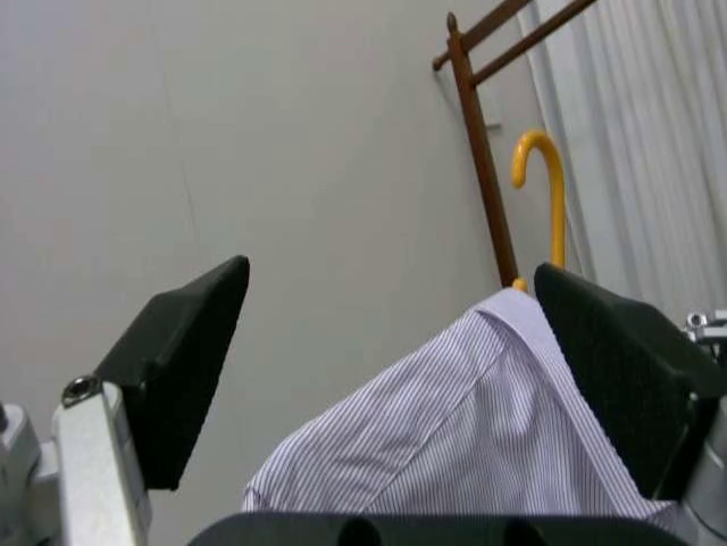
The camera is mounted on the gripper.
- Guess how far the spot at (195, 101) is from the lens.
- 69.7 centimetres
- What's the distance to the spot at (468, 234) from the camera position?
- 101.4 centimetres
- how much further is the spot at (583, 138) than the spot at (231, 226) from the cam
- 51.8 centimetres
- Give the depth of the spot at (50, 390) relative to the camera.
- 54.6 centimetres
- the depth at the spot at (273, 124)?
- 77.4 centimetres
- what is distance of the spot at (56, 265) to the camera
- 57.9 centimetres
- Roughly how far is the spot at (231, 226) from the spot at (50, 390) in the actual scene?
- 33.8 centimetres
